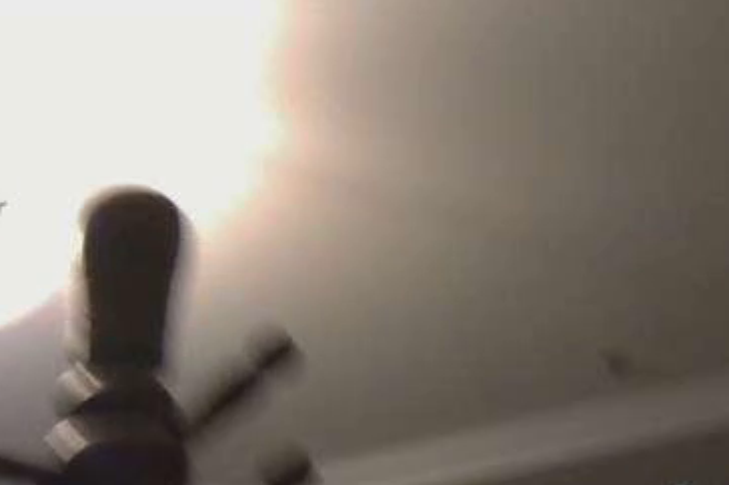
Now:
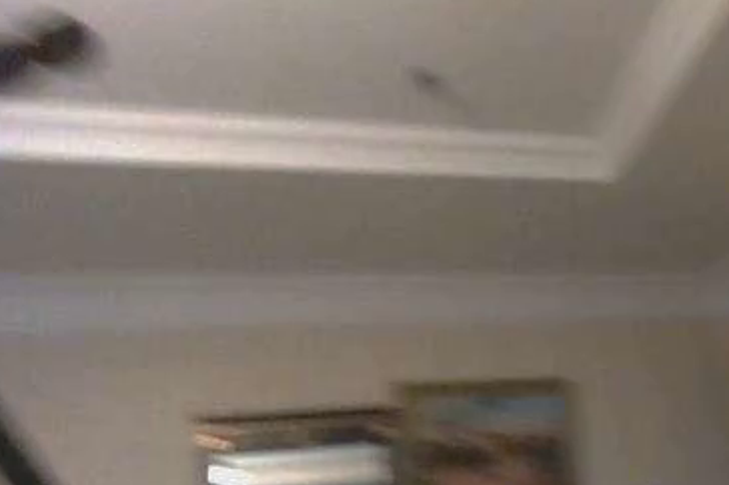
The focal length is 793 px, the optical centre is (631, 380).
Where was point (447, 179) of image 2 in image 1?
[654, 438]
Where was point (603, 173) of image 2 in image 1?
out of view
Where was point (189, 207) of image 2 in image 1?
out of view
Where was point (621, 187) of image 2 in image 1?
out of view
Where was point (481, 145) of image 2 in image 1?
[679, 398]
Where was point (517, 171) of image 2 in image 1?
[718, 413]
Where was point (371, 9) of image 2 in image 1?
[558, 317]
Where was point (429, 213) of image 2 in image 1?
[644, 471]
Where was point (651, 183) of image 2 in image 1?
out of view
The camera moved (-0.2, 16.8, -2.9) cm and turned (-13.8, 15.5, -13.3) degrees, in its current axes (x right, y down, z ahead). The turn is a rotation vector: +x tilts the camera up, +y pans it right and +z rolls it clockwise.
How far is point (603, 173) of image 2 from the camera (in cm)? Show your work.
Same point in image 1: out of view, so can't triangulate
Estimated depth ≈ 297.4 cm
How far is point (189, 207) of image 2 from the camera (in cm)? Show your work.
Same point in image 1: out of view, so can't triangulate
Estimated depth ≈ 275.0 cm
